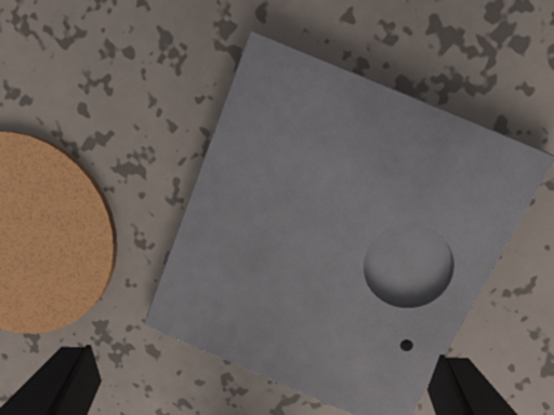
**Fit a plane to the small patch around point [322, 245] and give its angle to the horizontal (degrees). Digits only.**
0

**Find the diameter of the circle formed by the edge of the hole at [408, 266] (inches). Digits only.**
1.4

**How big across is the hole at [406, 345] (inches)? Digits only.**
0.2

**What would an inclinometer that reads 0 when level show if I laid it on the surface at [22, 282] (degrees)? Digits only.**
0

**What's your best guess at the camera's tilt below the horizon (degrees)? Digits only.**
78

